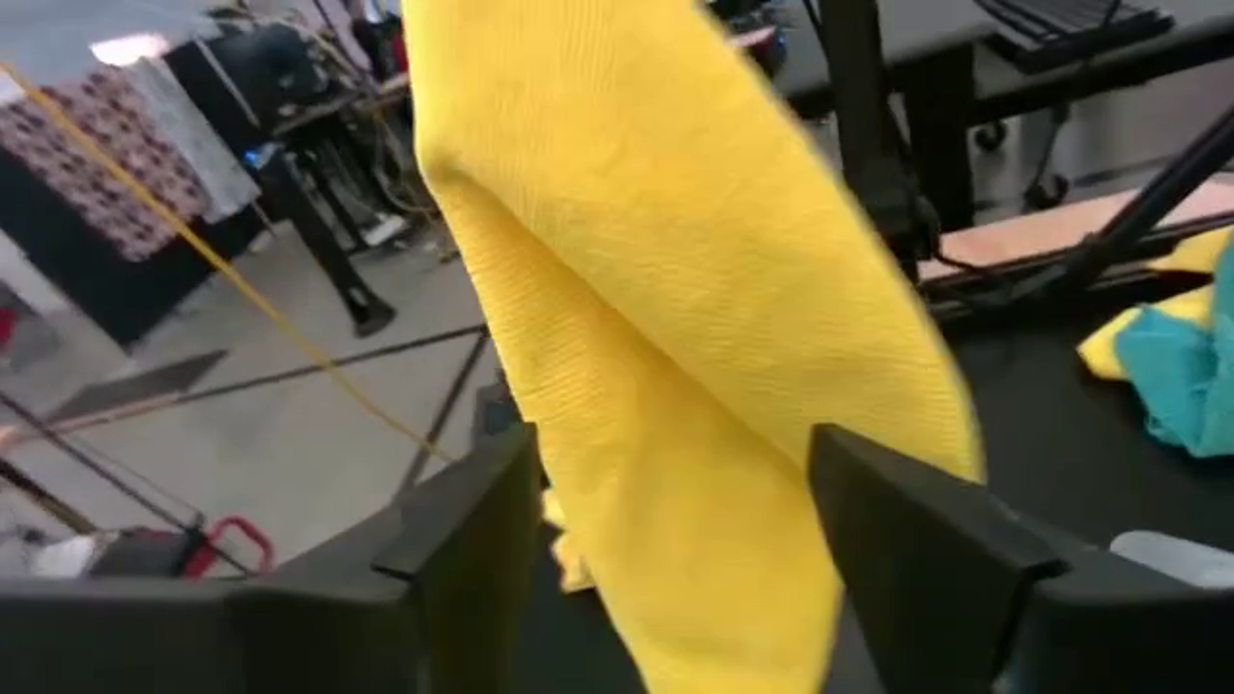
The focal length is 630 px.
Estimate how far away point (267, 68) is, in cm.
370.9
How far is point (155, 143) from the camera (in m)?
4.695
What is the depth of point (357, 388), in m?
2.836
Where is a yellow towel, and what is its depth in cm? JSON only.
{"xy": [708, 324], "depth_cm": 11.7}
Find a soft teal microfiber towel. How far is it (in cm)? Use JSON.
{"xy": [1177, 357], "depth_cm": 42.6}
